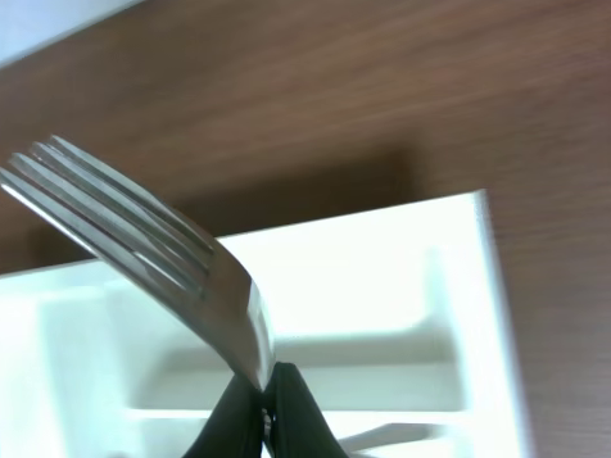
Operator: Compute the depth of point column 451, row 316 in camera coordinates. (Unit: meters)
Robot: about 0.27 m
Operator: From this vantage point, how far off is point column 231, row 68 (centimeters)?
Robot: about 31 cm
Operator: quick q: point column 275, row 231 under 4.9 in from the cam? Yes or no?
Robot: no
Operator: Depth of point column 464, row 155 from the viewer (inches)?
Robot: about 11 in
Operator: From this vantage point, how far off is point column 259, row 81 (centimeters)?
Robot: about 31 cm
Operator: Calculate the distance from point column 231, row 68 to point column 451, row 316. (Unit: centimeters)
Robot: about 23 cm
